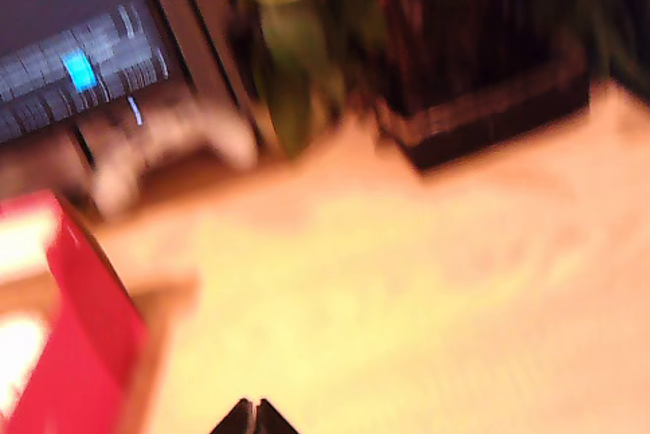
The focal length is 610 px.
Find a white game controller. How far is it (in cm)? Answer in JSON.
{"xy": [169, 131], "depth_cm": 54.3}
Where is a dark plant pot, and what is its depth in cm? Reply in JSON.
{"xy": [449, 131], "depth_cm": 39.4}
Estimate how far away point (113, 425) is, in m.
0.355
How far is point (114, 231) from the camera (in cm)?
54.3
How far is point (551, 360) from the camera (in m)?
0.279
